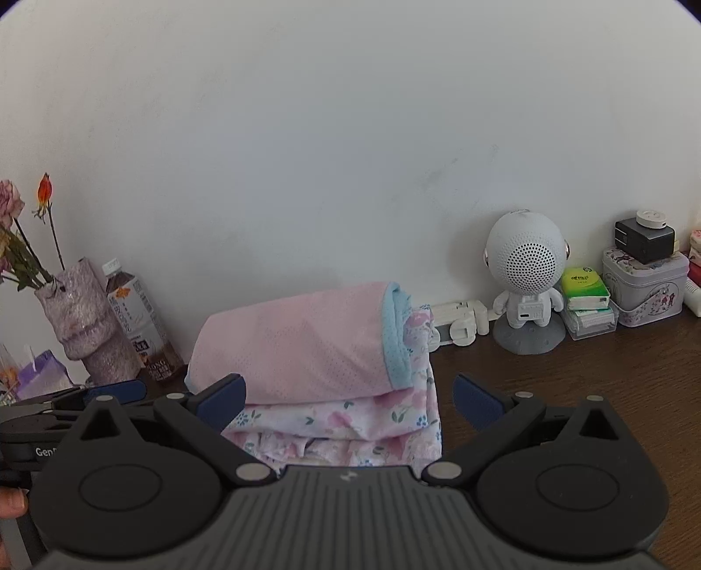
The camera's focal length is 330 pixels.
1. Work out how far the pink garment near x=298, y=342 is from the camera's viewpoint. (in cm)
Around 21.2 centimetres.
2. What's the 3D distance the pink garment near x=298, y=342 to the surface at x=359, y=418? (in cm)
Around 6.3 centimetres.
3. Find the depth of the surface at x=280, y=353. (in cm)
Around 21.3 centimetres.
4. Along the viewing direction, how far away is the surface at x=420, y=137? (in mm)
Around 291 millimetres.
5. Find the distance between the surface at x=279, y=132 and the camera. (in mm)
Around 313 millimetres.
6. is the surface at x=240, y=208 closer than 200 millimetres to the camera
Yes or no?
No.
